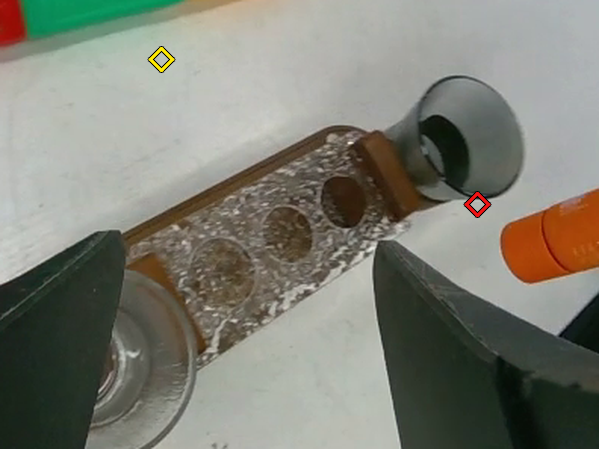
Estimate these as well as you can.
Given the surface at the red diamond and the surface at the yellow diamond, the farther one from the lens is the surface at the red diamond.
